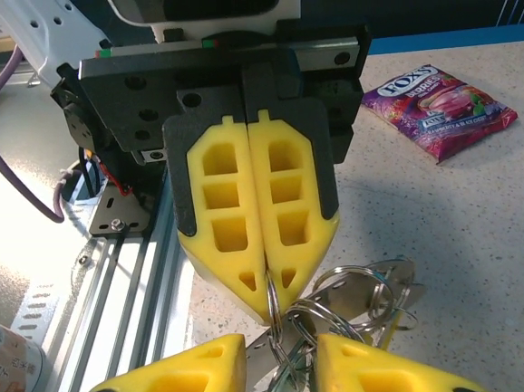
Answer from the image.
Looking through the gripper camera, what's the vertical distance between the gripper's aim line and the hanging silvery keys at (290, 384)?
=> down 1.2 inches
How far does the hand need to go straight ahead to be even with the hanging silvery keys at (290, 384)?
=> approx. 0.6 inches
